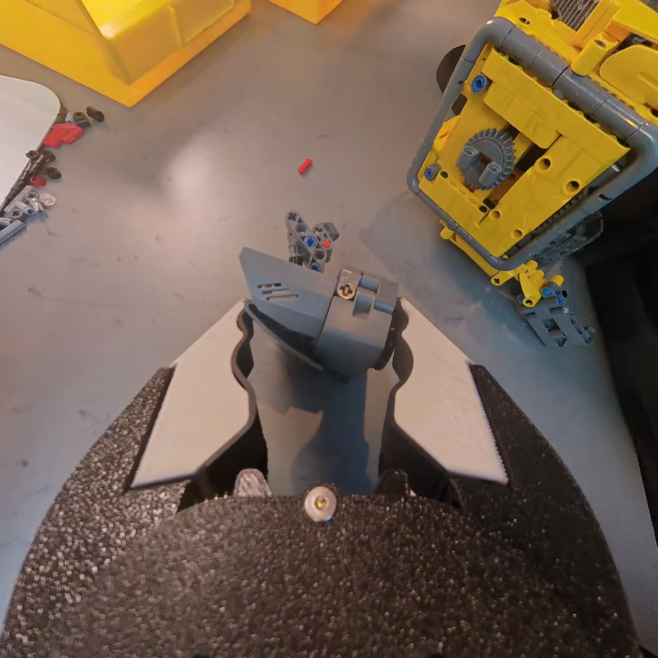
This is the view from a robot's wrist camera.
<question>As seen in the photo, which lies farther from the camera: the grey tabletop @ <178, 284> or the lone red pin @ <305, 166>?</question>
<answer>That would be the lone red pin.</answer>
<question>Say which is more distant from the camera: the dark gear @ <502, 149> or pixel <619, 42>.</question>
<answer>Looks like the dark gear @ <502, 149>.</answer>
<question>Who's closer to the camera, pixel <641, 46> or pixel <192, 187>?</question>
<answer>Pixel <641, 46> is nearer.</answer>
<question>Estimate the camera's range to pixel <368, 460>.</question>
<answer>That's 16.4 cm.</answer>
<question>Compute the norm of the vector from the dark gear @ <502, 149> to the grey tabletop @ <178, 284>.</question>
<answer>About 20.3 cm.</answer>
